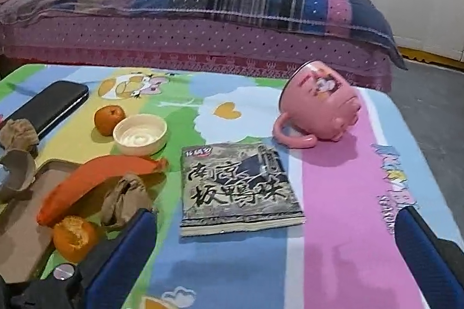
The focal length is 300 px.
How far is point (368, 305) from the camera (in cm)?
17.8
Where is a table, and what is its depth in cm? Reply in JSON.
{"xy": [322, 290], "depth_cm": 19.0}
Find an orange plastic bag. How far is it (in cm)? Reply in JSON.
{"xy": [95, 180], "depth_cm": 20.1}
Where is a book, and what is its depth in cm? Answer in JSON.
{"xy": [238, 187], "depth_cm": 25.3}
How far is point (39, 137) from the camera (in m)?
0.289
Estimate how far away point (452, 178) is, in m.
1.078
